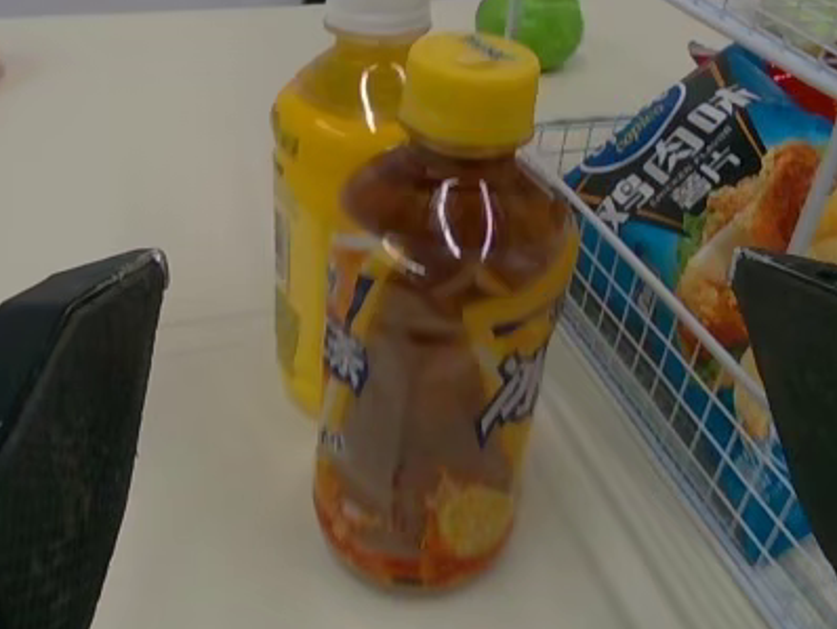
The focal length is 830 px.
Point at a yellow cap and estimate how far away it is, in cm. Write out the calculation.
Location: (470, 95)
Opposite edges: (407, 83), (534, 97)
Size in the image = sqrt((534 - 407)^2 + (97 - 83)^2) = 128 px
Physical size: about 2.8 cm
Distance from the camera = focal length * physical size / size in the image = 830 * 2.8 / 128 = 18.2 cm
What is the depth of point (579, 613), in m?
0.246
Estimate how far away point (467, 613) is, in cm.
24.5
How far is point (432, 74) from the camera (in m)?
0.178
